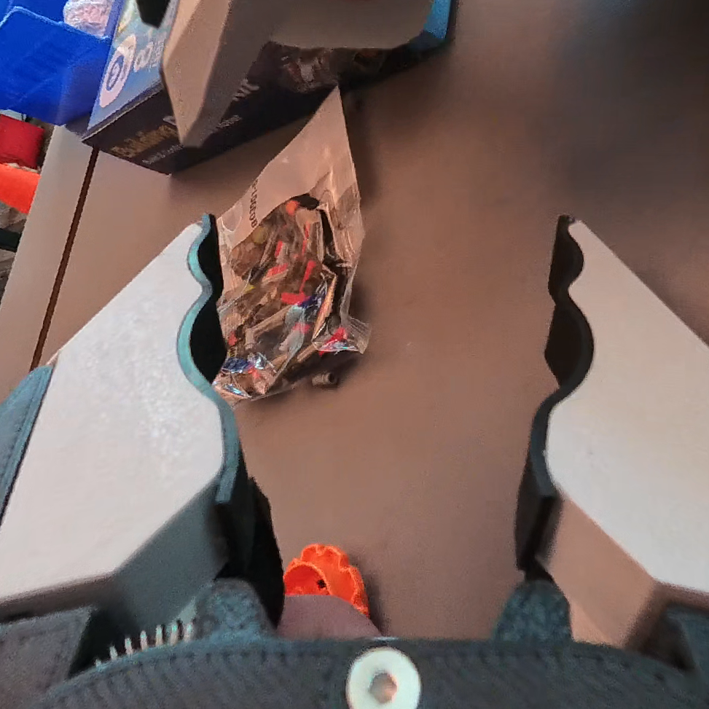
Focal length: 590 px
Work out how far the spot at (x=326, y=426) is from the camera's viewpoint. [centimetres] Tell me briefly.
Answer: Maybe 22.8 cm.
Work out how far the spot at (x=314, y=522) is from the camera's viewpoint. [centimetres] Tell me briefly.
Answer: Maybe 22.3 cm.
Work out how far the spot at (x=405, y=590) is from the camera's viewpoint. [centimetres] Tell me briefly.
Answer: Maybe 18.9 cm.
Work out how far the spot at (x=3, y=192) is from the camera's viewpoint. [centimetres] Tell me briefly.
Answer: Maybe 299.9 cm.
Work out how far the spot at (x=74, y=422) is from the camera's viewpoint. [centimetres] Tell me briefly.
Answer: Maybe 8.3 cm.
